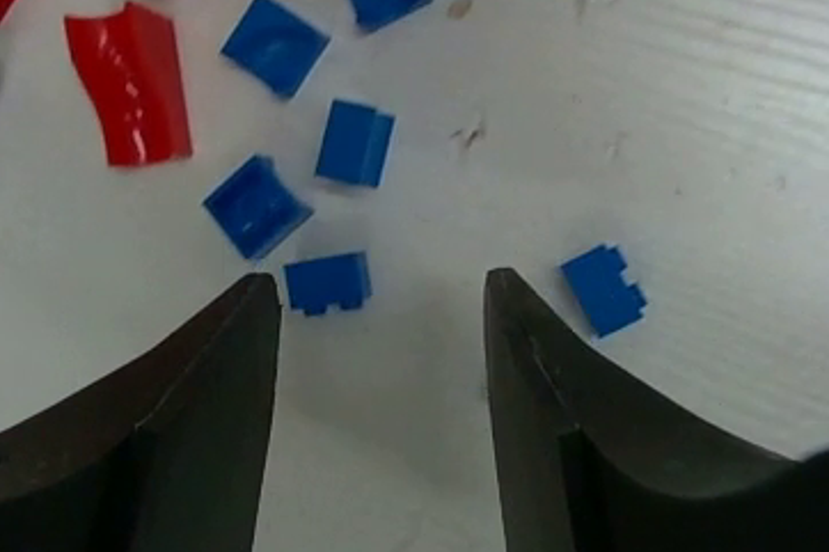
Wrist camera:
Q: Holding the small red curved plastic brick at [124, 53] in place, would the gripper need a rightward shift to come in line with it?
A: no
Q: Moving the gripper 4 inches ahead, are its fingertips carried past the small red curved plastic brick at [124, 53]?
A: yes
